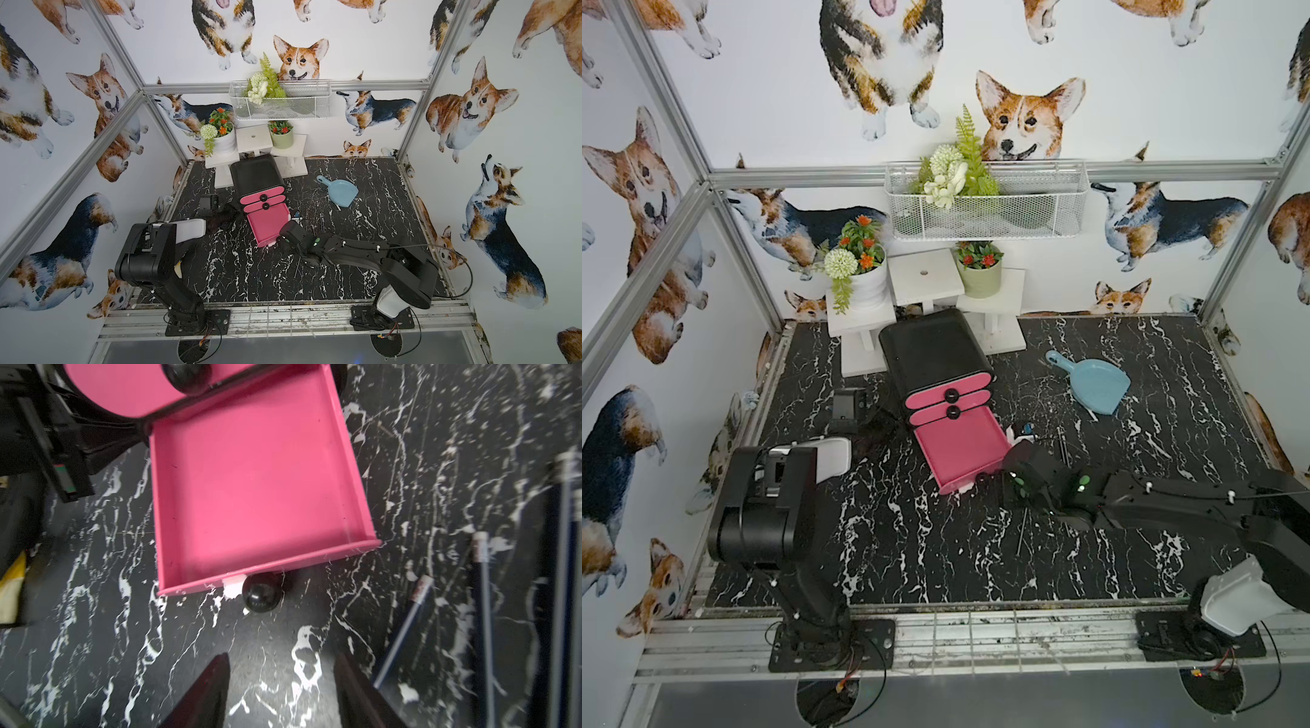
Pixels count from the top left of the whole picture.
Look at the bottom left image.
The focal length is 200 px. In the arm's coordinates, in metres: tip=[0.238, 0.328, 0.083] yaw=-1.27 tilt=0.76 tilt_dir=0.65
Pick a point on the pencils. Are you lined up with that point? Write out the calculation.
Pencils: pixel (405, 625)
Going straight down, the gripper lands at: (311, 639)
Offset right in the image ≈ 0.068 m
Offset up in the image ≈ 0.012 m
Image right, in the arm's axes = (cos(yaw), sin(yaw)) = (cos(-1.27), sin(-1.27)) = (0.296, -0.955)
Image up, in the arm's axes = (-sin(yaw), cos(yaw)) = (0.955, 0.296)
Move = offset right * image right + offset up * image up = 0.068 * (0.296, -0.955) + 0.012 * (0.955, 0.296) = (0.032, -0.061) m
New position = tip + move = (0.238, 0.328) + (0.032, -0.061) = (0.270, 0.267) m
Distance to move = sqrt(0.032^2 + (-0.061)^2) = 0.069 m
Lined up (within 0.02 m)? 0.069 >= 0.02, so no
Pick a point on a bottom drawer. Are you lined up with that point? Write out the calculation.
Bottom drawer: pixel (252, 483)
Going straight down, the gripper lands at: (311, 639)
Offset right in the image ≈ -0.052 m
Offset up in the image ≈ 0.129 m
Image right, in the arm's axes = (cos(yaw), sin(yaw)) = (cos(-1.27), sin(-1.27)) = (0.296, -0.955)
Image up, in the arm's axes = (-sin(yaw), cos(yaw)) = (0.955, 0.296)
Move = offset right * image right + offset up * image up = -0.052 * (0.296, -0.955) + 0.129 * (0.955, 0.296) = (0.108, 0.088) m
New position = tip + move = (0.238, 0.328) + (0.108, 0.088) = (0.346, 0.416) m
Distance to move = sqrt(0.108^2 + 0.088^2) = 0.139 m
Lined up (within 0.02 m)? 0.139 >= 0.02, so no
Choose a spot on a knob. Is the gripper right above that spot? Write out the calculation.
Knob: pixel (261, 596)
Going straight down, the gripper lands at: (311, 639)
Offset right in the image ≈ -0.031 m
Offset up in the image ≈ 0.029 m
Image right, in the arm's axes = (cos(yaw), sin(yaw)) = (cos(-1.27), sin(-1.27)) = (0.296, -0.955)
Image up, in the arm's axes = (-sin(yaw), cos(yaw)) = (0.955, 0.296)
Move = offset right * image right + offset up * image up = -0.031 * (0.296, -0.955) + 0.029 * (0.955, 0.296) = (0.019, 0.038) m
New position = tip + move = (0.238, 0.328) + (0.019, 0.038) = (0.257, 0.366) m
Distance to move = sqrt(0.019^2 + 0.038^2) = 0.042 m
Lined up (within 0.02 m)? 0.042 >= 0.02, so no
